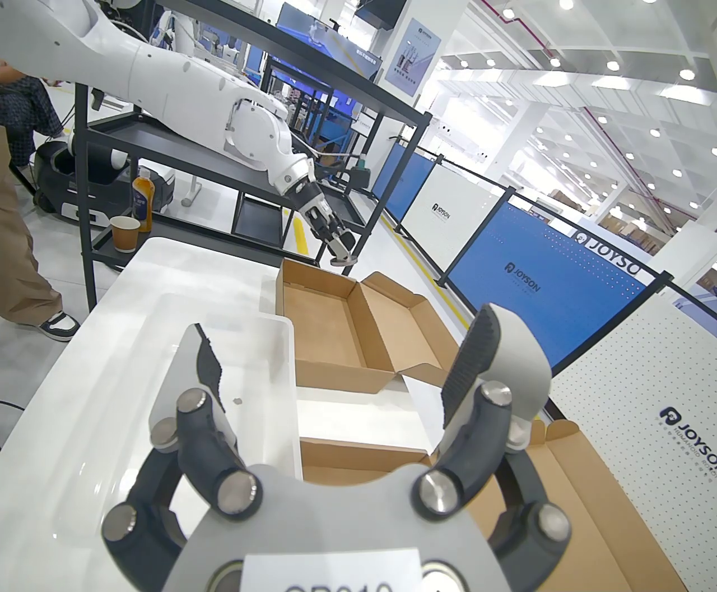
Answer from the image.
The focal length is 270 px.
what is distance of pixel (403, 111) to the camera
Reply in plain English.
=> In this image, the depth of pixel (403, 111) is roughly 25.6 inches.
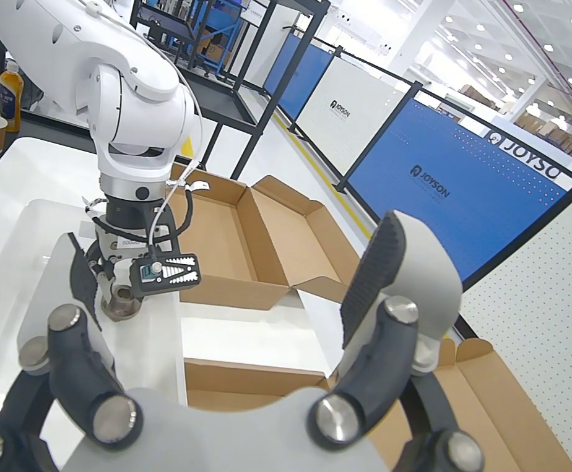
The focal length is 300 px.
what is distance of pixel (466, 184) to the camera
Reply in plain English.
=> In this image, the depth of pixel (466, 184) is roughly 80.6 inches.
